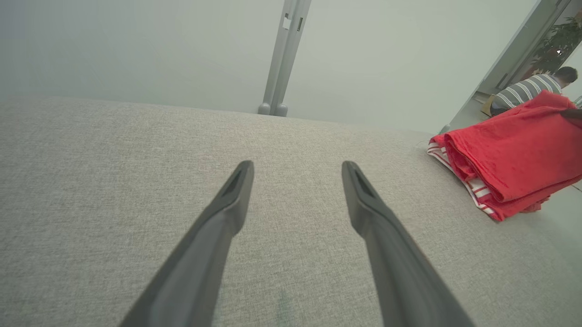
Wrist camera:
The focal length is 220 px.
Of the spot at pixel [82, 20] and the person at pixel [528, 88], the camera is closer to the spot at pixel [82, 20].
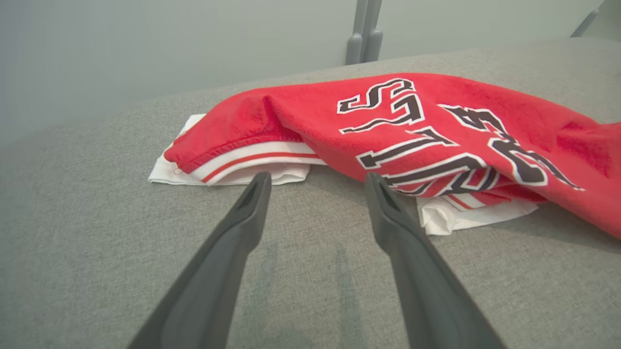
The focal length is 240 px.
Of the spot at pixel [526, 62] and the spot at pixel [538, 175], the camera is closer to the spot at pixel [538, 175].
